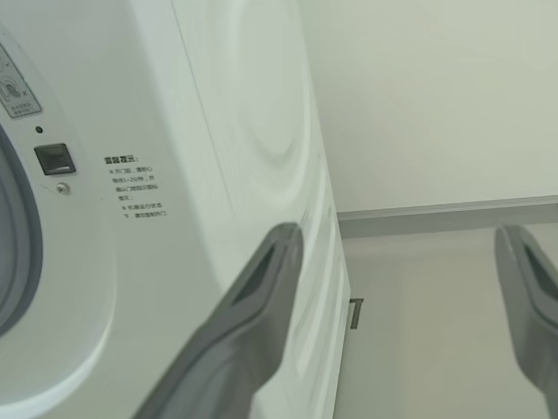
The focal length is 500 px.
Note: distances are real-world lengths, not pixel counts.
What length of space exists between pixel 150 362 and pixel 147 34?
0.26 m

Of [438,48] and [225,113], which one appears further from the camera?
[438,48]

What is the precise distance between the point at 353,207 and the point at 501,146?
14.10 inches

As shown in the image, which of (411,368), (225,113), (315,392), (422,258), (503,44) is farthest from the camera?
(422,258)

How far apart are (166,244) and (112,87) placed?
0.365 ft

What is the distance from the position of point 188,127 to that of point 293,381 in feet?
0.95

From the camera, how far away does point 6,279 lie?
0.45m

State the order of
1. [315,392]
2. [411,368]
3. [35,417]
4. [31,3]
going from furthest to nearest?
[411,368], [315,392], [35,417], [31,3]

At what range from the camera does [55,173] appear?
1.278 ft

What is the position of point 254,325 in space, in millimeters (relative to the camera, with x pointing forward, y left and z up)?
(83, 4, -19)

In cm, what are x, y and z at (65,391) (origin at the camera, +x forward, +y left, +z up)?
(47.0, 18.6, -16.1)

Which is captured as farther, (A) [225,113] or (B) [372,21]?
(B) [372,21]

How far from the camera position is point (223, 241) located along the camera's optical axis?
39.7 cm

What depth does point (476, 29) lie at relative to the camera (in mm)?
907

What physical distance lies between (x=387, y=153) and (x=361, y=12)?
28.8cm

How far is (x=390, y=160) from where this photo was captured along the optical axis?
1.07 meters

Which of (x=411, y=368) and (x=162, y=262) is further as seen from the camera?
(x=411, y=368)

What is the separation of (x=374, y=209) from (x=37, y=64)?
878 millimetres

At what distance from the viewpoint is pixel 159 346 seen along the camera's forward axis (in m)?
0.42

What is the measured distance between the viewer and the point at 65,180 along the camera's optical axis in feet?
1.29

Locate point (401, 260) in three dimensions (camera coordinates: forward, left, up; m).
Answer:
(1.096, -0.278, -0.117)

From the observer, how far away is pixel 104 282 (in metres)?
0.41

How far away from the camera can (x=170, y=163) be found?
34.9 centimetres
